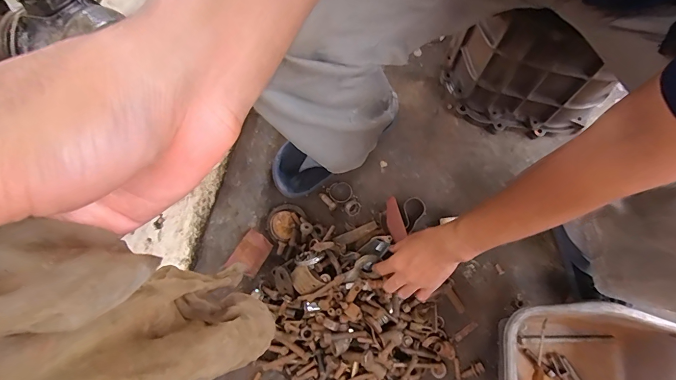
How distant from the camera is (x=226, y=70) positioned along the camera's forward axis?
5.26 inches

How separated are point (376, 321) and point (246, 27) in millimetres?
526

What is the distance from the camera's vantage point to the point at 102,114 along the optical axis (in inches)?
4.04

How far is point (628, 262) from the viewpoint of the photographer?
45.1 centimetres

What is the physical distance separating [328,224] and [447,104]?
0.330 meters

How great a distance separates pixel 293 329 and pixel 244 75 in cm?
52.4

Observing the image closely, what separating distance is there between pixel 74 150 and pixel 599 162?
323 mm

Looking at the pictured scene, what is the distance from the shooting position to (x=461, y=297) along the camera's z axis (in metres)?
0.622

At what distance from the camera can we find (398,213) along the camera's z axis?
0.632 m

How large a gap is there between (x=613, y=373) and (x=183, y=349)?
2.214ft

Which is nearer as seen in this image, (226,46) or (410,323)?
(226,46)

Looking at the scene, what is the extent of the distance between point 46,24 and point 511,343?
799 millimetres

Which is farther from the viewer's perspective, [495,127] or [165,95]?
[495,127]

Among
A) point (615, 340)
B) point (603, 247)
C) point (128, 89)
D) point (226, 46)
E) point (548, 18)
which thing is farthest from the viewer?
point (615, 340)

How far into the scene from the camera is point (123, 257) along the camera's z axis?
131 mm

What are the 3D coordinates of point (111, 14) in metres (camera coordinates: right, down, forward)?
(-0.353, -0.275, 0.567)

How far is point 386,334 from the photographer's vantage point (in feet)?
1.855

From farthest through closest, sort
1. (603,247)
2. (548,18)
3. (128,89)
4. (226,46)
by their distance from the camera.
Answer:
1. (603,247)
2. (548,18)
3. (226,46)
4. (128,89)

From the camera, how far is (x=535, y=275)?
630 millimetres

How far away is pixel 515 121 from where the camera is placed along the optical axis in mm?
664

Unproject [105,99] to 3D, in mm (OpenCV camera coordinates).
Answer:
(-66, -26, 103)

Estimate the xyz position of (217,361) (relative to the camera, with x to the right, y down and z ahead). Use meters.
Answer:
(-0.076, 0.108, 0.227)
